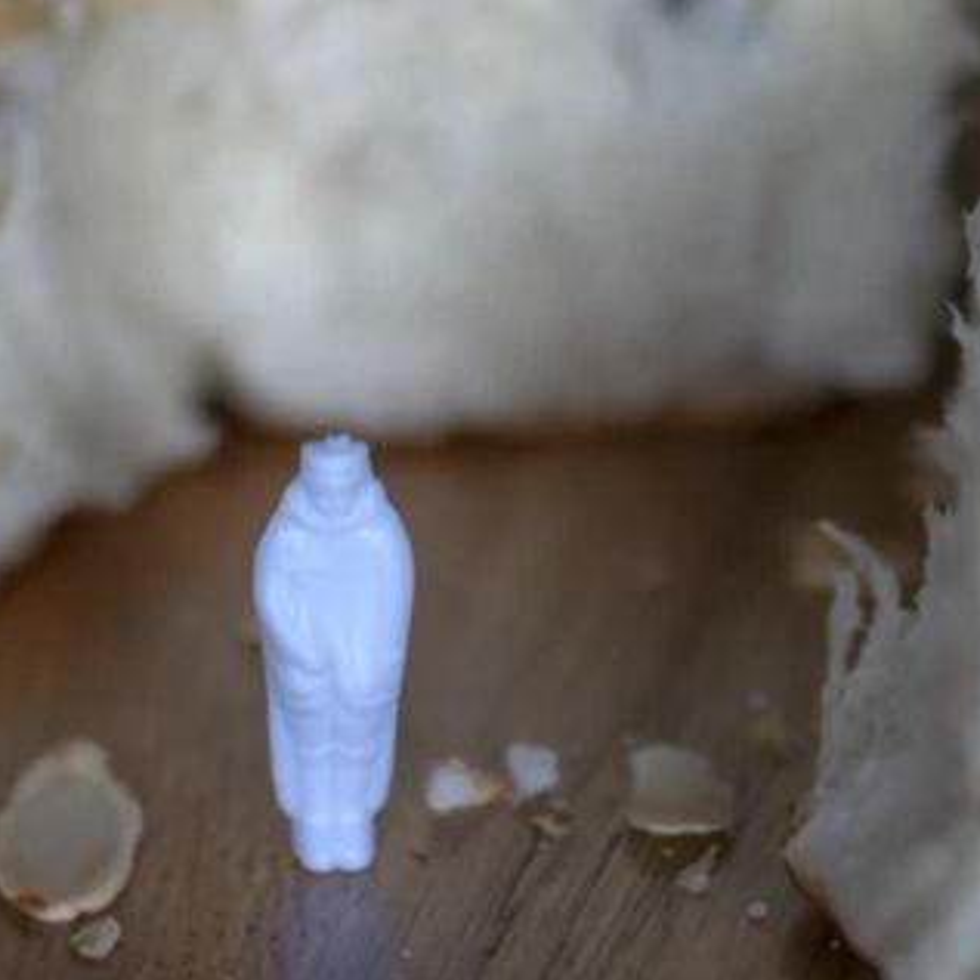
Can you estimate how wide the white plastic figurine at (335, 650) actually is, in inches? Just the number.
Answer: 0.3
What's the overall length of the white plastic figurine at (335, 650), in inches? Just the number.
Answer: 1.0
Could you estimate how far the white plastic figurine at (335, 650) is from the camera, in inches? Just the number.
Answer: 11.9
